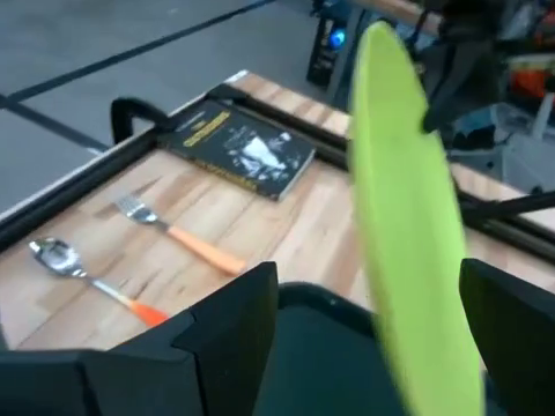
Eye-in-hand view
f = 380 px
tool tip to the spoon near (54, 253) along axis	25.6 cm
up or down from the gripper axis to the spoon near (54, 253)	down
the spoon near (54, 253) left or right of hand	left
